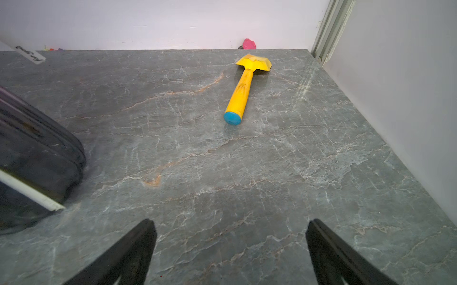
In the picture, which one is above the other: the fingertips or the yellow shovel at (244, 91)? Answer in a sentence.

The yellow shovel at (244, 91) appears above the fingertips in the picture.

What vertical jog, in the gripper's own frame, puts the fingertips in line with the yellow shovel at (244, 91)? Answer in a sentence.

In the eye-in-hand camera, the up/down gap between the gripper's aim and the yellow shovel at (244, 91) is 1.6 in up.

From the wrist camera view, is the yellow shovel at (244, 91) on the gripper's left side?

no

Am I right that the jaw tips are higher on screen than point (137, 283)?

Yes.

